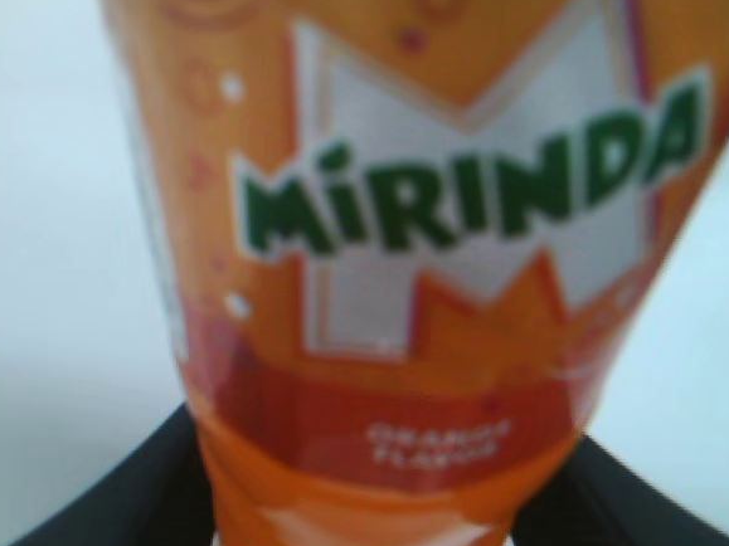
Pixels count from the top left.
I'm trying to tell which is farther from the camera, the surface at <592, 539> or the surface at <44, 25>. The surface at <44, 25>.
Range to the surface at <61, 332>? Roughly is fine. 0.20 m.
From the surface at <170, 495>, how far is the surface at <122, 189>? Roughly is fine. 0.20 m.
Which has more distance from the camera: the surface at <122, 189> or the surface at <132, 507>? The surface at <122, 189>.
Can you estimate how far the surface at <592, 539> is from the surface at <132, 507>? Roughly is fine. 0.06 m.
